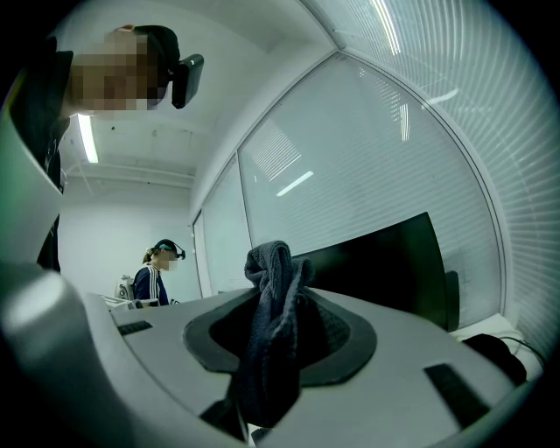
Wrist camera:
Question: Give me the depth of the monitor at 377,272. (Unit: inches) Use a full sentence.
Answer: The monitor at 377,272 is at a depth of 11.8 inches.

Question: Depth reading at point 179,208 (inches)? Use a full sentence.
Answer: From the viewpoint of this photo, point 179,208 is 99.8 inches away.

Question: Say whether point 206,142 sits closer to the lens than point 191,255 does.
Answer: Yes

